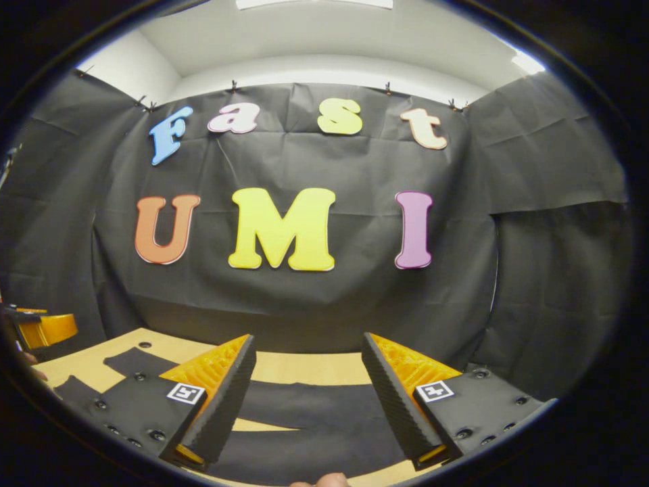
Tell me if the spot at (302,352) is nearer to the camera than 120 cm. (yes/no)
Yes
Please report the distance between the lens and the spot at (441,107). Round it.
~83 cm
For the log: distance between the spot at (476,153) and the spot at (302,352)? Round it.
~129 cm
